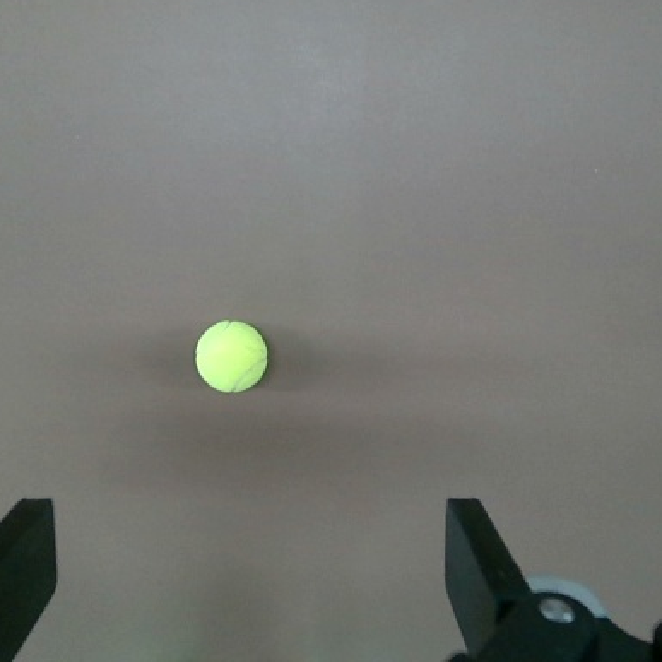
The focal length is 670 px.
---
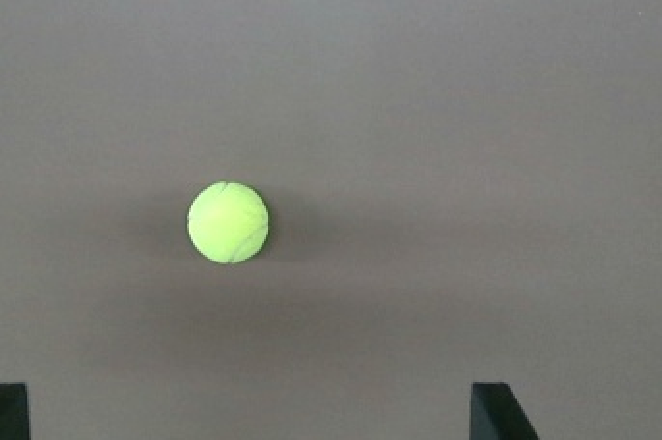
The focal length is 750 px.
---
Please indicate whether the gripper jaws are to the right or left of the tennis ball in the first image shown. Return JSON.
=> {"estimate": "right"}
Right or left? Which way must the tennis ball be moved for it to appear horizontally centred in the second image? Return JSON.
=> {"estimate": "right"}
